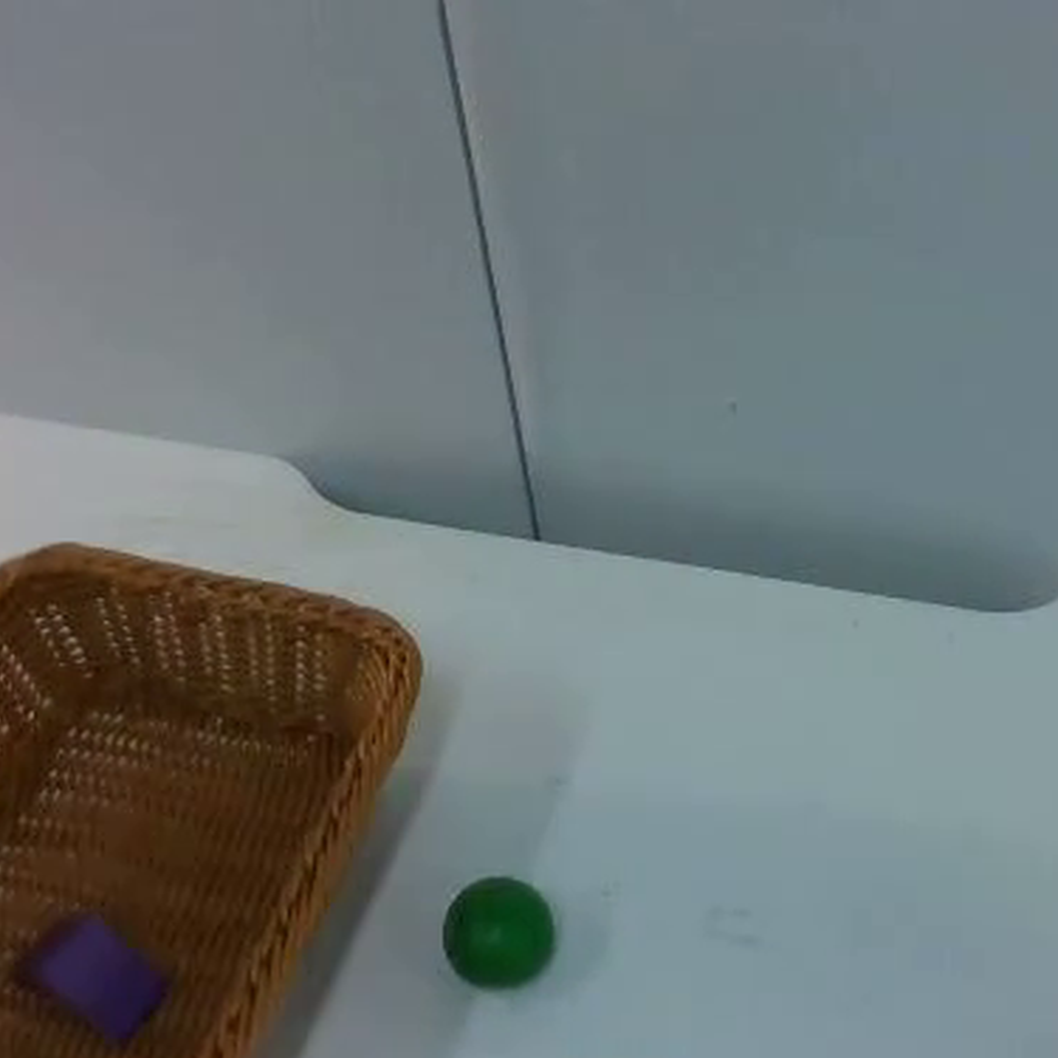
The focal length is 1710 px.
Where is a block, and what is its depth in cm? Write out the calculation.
Position in the image: (97, 974)
Edge pixels: (46, 937), (149, 1021)
Size in the image = √((149 − 46)² + (1021 − 937)²) = 133 px
Actual size ≈ 5.0 cm
Depth = focal length × actual size ÷ size in the image = 1710 × 5.0 ÷ 133 = 64.3 cm
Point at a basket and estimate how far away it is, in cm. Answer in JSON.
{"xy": [260, 850], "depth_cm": 73.1}
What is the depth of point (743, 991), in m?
0.685
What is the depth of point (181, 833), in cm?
73.8
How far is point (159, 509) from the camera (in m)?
0.878
